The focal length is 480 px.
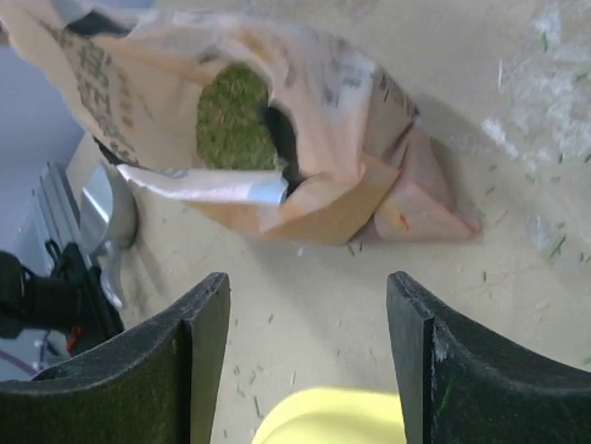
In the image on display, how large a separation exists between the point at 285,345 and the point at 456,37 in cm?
26.4

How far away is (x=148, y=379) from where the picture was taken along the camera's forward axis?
7.7 cm

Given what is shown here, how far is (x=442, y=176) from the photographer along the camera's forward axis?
1.037 feet

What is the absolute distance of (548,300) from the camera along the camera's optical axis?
0.851ft

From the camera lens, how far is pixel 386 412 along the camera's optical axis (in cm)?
21.9

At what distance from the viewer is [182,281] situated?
1.617ft

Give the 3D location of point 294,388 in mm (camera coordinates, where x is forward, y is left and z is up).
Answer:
(366, 1, -128)

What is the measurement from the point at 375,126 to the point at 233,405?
0.270 metres

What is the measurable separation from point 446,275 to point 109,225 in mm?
388

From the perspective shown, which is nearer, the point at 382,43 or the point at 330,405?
the point at 330,405

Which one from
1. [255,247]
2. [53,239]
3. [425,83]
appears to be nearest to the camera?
[425,83]

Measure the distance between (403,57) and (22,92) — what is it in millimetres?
592

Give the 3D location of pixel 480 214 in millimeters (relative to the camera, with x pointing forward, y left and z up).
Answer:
(297, -117, 5)

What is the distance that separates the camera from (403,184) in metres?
0.289

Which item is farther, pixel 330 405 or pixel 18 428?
pixel 330 405

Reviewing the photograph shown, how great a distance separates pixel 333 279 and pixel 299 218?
0.335 feet

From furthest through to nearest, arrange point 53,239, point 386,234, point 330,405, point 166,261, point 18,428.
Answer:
1. point 53,239
2. point 166,261
3. point 386,234
4. point 330,405
5. point 18,428

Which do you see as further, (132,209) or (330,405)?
(132,209)

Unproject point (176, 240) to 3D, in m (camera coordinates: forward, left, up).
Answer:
(0.516, 0.128, -0.020)

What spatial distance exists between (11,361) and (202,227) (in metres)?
0.456

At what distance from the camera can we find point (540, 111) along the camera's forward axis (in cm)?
28.5

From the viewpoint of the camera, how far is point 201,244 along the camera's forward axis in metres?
0.484

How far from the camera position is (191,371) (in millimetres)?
103
